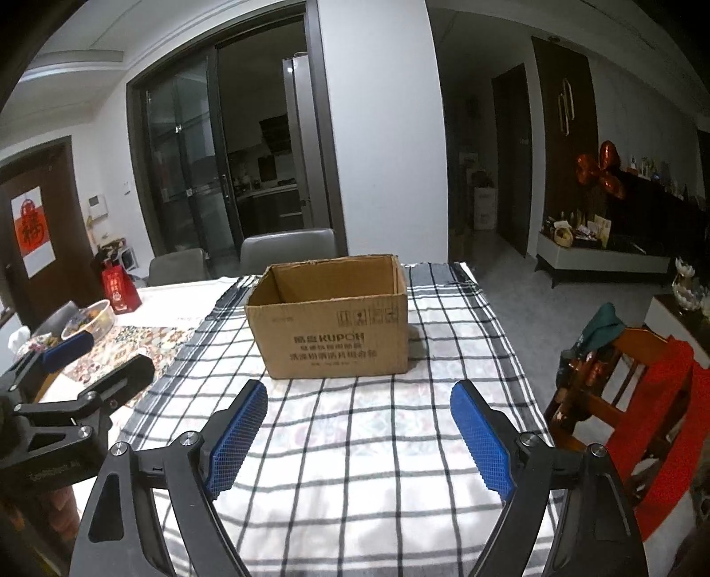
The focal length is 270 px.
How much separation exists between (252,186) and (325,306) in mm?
4004

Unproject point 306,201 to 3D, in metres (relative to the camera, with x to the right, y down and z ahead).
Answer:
(-0.357, -0.709, 1.741)

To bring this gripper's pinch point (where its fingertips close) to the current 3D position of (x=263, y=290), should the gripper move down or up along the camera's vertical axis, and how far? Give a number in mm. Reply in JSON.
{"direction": "up", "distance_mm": 62}

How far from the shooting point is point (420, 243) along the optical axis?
1.566 meters

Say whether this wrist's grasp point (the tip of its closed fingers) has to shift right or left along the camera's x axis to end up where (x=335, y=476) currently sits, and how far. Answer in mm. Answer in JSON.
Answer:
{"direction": "left", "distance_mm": 30}

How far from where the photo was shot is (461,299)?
2.007ft

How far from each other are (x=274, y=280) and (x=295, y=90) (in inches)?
62.29

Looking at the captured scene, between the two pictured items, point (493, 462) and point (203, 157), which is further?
point (203, 157)

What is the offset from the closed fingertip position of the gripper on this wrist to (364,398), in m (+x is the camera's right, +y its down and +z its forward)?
(0.007, 0.106, 0.276)

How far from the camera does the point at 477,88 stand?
242.4cm

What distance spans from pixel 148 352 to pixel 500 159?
3.723m

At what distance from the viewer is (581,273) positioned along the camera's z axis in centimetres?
196.3

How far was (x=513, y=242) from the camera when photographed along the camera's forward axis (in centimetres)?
281.1

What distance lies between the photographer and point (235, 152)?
3.223 meters

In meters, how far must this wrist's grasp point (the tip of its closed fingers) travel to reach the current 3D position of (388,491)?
0.234

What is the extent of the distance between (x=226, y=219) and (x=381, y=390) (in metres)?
1.766

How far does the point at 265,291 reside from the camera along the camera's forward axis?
46.0 centimetres

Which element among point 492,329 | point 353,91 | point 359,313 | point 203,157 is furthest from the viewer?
point 203,157

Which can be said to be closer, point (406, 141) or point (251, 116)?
point (406, 141)

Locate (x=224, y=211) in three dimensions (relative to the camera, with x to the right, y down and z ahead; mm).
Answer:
(-934, -652, 1662)

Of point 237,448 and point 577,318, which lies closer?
point 237,448

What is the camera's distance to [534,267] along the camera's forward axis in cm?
230.7

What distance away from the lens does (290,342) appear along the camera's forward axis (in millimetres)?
403

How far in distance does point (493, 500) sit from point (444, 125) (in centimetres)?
155.4

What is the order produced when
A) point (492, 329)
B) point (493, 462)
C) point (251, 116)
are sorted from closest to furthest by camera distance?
point (493, 462) → point (492, 329) → point (251, 116)

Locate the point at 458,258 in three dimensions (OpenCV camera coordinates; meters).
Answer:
(0.995, -0.467, 2.586)

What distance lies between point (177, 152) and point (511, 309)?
270.9 centimetres
